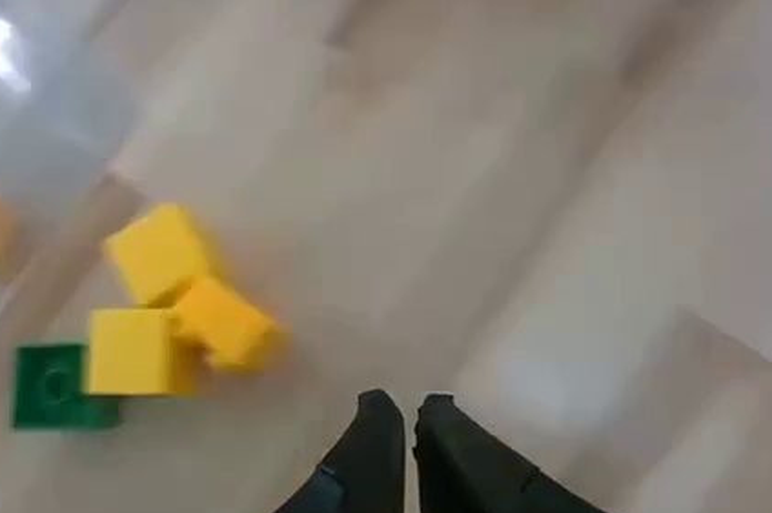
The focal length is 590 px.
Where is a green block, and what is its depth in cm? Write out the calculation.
Pixel: (62, 384)
Edge pixels: (66, 342), (66, 430)
Apparent size = 430 − 342 = 88 px
Actual size ≈ 3.2 cm
Depth = focal length × actual size ÷ apparent size = 590 × 3.2 ÷ 88 = 21.5 cm
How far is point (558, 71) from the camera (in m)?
0.233
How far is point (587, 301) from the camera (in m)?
0.219
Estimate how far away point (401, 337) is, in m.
0.225
